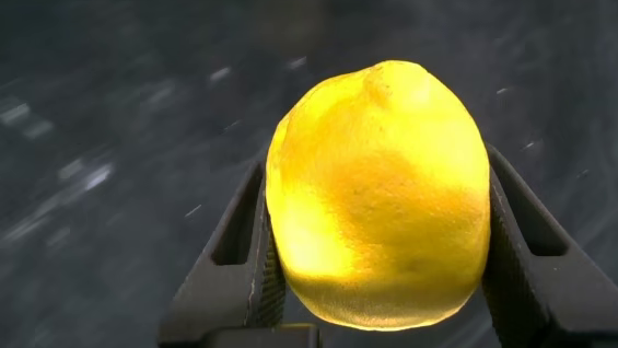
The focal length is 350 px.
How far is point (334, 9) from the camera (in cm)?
17.8
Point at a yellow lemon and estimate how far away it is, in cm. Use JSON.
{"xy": [377, 186], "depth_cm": 7.4}
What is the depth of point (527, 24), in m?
0.23
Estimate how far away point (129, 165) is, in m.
0.15
